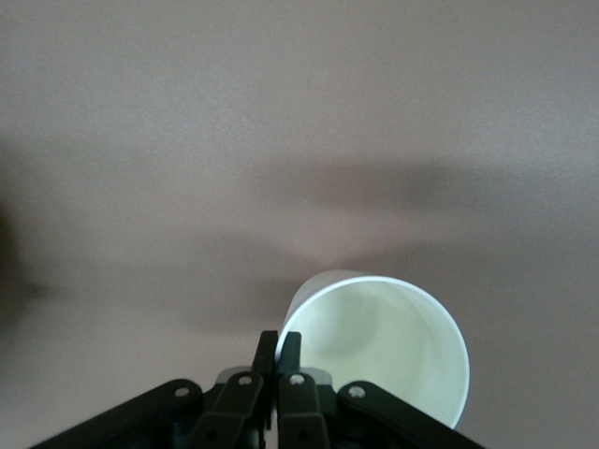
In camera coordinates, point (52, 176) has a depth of 241 mm.
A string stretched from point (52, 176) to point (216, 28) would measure 146 mm.
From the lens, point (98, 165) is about 240 mm away.
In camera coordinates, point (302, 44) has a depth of 222 mm.
